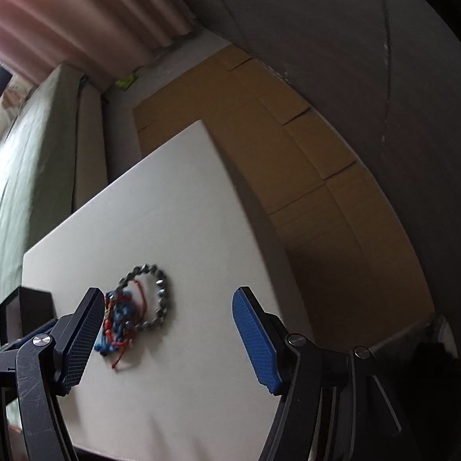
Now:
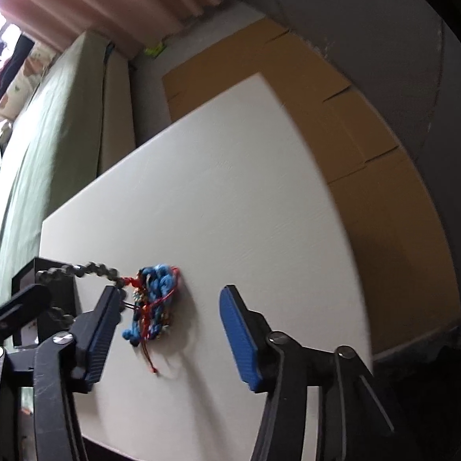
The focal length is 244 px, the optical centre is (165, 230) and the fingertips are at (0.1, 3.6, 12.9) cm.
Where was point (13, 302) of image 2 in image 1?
[1, 329]
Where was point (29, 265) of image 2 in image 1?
[14, 293]
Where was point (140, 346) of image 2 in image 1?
[110, 357]
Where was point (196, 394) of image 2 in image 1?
[174, 398]
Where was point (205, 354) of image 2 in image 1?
[181, 362]
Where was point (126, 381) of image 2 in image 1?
[103, 388]
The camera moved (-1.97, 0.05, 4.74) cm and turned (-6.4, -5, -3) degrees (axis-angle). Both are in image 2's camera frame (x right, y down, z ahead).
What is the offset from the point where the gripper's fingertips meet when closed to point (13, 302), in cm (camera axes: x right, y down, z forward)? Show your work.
Match in image 1: (1, 329)
Lens distortion: too large to triangulate
Depth by eye: about 12.5 cm
Right of the camera: about -9.4 cm
Down from the camera: about 4.5 cm
From the fingertips = (right, down, depth) - fingertips = (-9.4, 4.5, 12.5) - (0.1, 3.6, 12.9) = (-9.5, 0.9, -0.4) cm
Between the fingers? no
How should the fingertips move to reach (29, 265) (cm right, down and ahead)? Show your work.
Match in image 1: (14, 293)
Lens distortion: too large to triangulate
Depth by eye: about 29.3 cm
Right of the camera: about -18.5 cm
Down from the camera: about 4.8 cm
From the fingertips = (right, down, depth) - fingertips = (-18.5, 4.8, 29.3) - (0.1, 3.6, 12.9) = (-18.6, 1.2, 16.4) cm
Between the fingers? no
